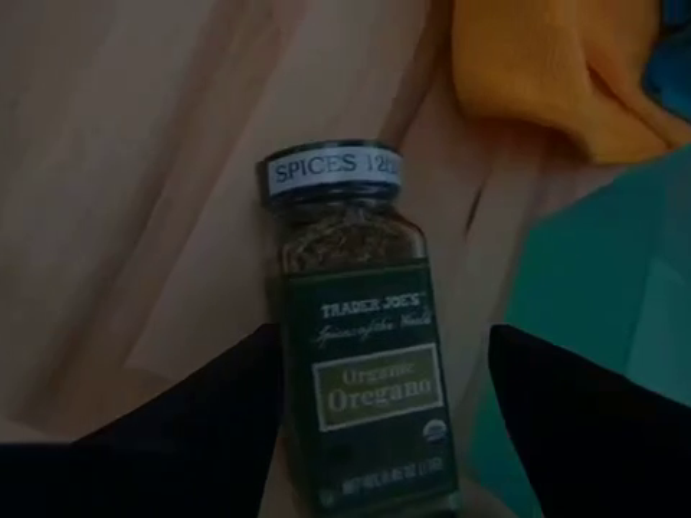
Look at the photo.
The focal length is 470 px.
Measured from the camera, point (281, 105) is 16.4 centimetres away.
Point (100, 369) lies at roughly 13.9 centimetres from the camera.
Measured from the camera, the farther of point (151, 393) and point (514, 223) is point (514, 223).
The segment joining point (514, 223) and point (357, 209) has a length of 8.9 centimetres.
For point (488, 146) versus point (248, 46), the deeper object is point (488, 146).
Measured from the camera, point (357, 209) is 12.5 centimetres away.
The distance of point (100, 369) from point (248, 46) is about 11.6 centimetres.
